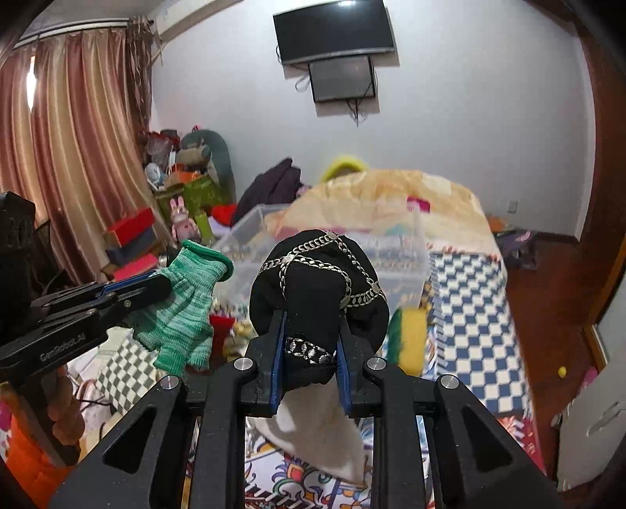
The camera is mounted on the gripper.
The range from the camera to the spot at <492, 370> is 0.17 meters.
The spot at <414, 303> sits 0.22 meters from the camera.
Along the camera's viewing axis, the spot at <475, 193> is 1.35 meters out.
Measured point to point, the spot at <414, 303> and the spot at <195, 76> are 2.19 meters apart.
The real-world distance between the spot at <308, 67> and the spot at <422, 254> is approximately 1.61 meters.
